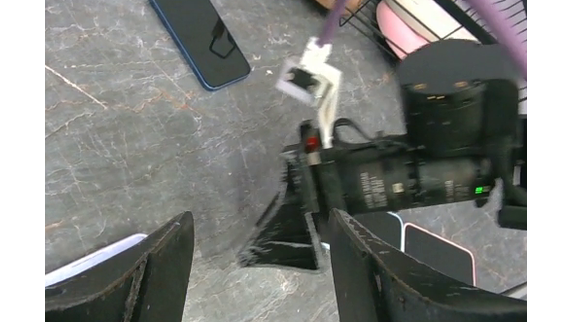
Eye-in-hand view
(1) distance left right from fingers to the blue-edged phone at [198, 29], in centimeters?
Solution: left 7.6
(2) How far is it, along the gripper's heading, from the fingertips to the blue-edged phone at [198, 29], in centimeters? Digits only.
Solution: 32.9
